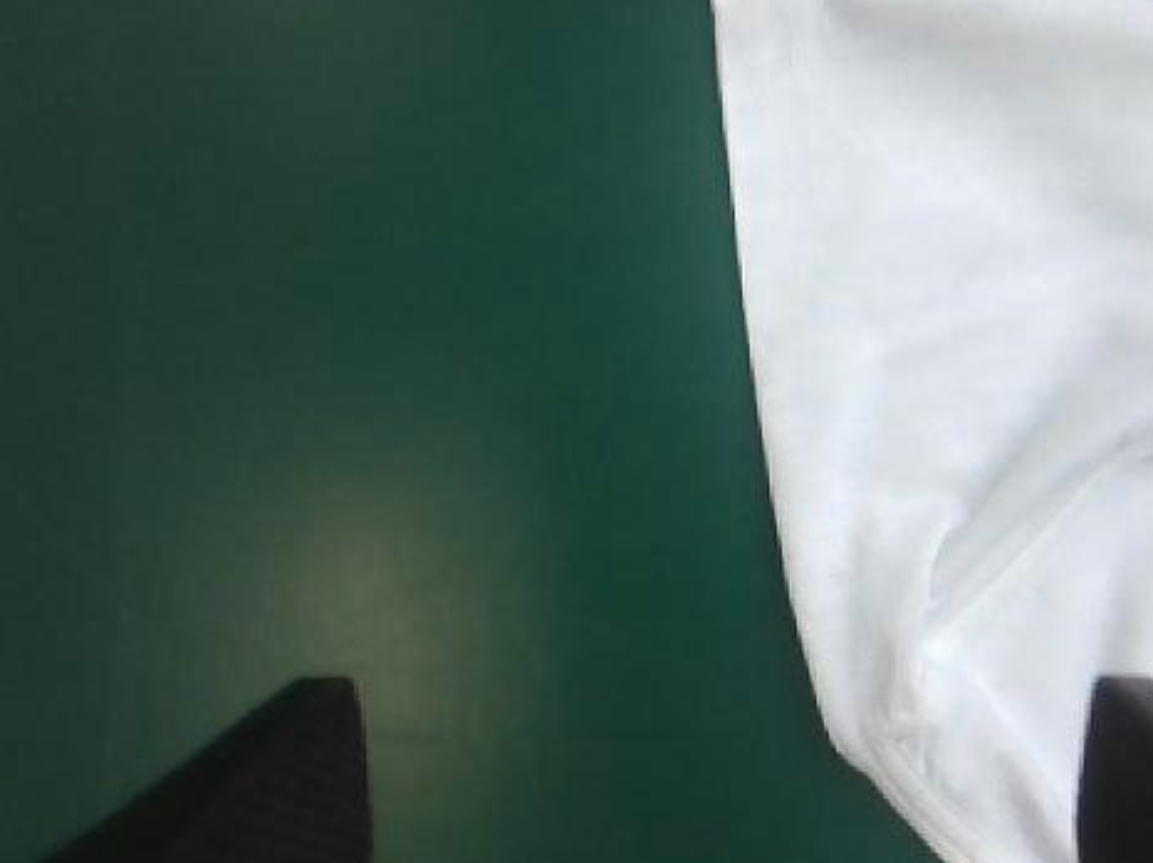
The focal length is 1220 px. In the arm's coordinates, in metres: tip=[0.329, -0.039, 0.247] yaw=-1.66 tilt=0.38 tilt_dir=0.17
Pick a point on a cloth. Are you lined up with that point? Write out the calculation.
Cloth: at (1134, 278)
Going straight down, the gripper lands at: (799, 576)
Offset right in the image ≈ 0.076 m
Offset up in the image ≈ 0.065 m
Image right, in the arm's axes = (cos(yaw), sin(yaw)) = (cos(-1.66), sin(-1.66)) = (-0.089, -0.996)
Image up, in the arm's axes = (-sin(yaw), cos(yaw)) = (0.996, -0.089)
Move = offset right · image right + offset up · image up = 0.076 · (-0.089, -0.996) + 0.065 · (0.996, -0.089) = (0.058, -0.081) m
Target = tip + move = (0.329, -0.039) + (0.058, -0.081) = (0.387, -0.120) m
Length of the move = √(0.058² + (-0.081)²) = 0.100 m
Lined up (within 0.02 m)? 0.100 ≥ 0.02, so no
